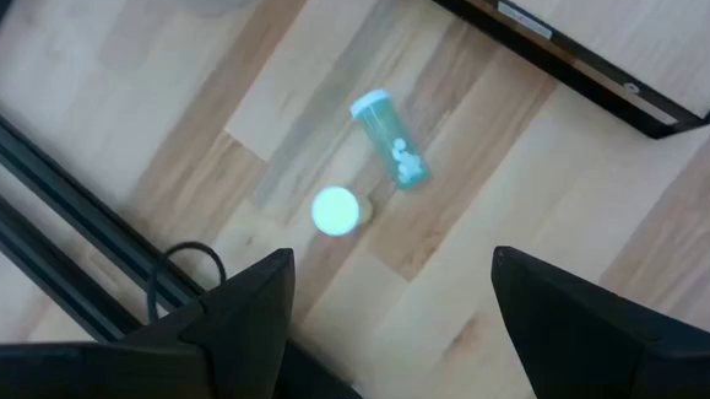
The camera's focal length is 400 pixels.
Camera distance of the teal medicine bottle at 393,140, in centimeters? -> 25.8 centimeters
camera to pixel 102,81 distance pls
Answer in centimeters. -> 31.6 centimeters
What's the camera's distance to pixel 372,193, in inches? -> 10.7 inches
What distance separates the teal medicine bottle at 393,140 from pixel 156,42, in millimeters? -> 203 millimeters
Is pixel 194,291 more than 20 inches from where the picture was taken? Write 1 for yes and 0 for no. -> 0
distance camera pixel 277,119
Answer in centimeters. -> 28.5 centimeters
